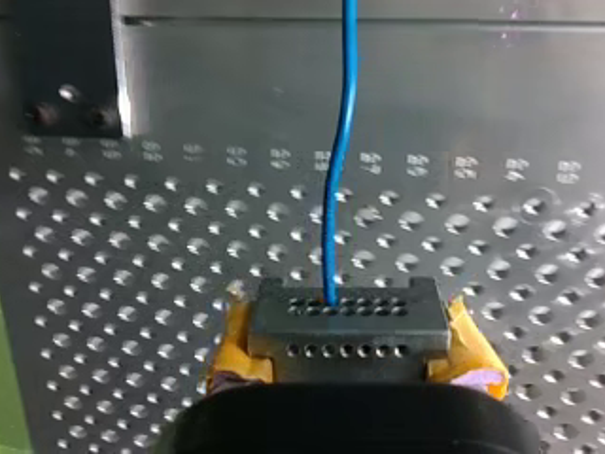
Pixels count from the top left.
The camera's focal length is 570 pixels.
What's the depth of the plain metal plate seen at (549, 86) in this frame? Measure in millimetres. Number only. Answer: 216
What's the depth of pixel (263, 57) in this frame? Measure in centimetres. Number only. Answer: 23.8
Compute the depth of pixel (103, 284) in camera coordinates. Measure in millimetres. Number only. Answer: 293
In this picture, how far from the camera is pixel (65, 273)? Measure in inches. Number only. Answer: 11.7
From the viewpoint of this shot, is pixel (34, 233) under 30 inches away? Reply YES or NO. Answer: YES.
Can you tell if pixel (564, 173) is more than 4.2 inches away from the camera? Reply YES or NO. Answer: YES.
